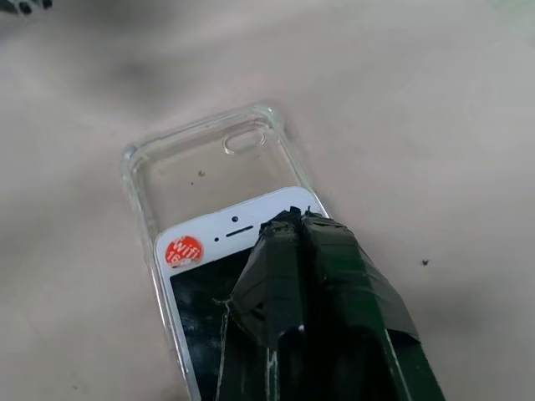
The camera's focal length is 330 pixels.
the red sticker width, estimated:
0.5 in
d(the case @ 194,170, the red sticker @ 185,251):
1.2 in
